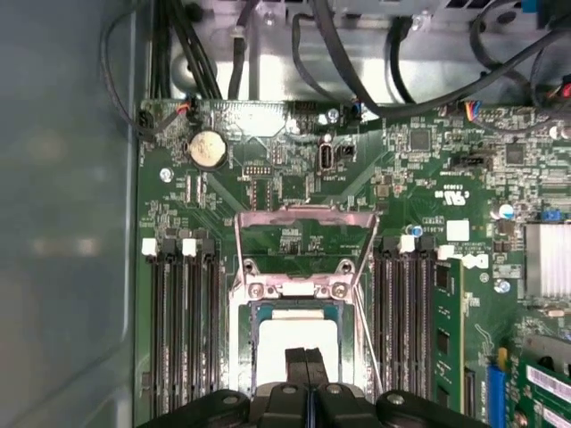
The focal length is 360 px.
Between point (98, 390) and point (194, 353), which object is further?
point (194, 353)

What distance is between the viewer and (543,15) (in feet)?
0.54

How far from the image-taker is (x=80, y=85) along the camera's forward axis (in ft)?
0.47

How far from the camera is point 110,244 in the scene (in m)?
0.17

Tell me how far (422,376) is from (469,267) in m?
0.07

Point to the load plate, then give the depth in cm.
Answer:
[294,287], 19.5 cm

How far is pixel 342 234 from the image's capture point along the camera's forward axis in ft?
0.67

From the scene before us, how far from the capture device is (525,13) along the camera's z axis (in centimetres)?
21.9

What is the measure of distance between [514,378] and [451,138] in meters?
0.14

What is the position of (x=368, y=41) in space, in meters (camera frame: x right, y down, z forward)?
(0.053, -0.111, 0.222)

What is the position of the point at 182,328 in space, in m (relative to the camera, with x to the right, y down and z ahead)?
(-0.056, 0.061, 0.195)

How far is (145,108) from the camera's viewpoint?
20.0 cm

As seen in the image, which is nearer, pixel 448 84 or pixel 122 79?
pixel 122 79

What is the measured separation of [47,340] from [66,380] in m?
0.02

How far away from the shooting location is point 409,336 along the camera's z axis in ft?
0.65

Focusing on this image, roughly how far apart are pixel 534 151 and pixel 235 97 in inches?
7.21

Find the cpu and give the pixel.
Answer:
[294,342]

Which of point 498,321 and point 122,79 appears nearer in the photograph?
point 122,79

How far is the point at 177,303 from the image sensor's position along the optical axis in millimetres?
195
